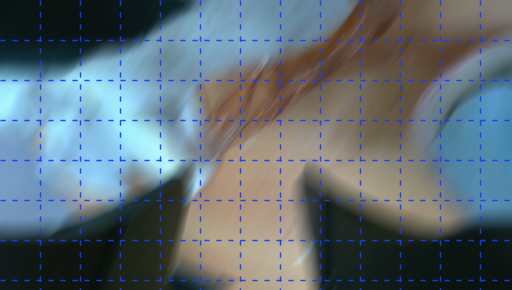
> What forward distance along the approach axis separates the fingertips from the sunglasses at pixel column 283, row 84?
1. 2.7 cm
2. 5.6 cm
2
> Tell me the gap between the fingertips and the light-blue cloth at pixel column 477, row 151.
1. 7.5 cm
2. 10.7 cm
2
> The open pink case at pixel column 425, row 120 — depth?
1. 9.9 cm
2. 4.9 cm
1
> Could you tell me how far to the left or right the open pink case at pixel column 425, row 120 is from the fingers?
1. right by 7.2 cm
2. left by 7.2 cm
1
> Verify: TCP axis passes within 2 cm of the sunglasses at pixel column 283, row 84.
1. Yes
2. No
2
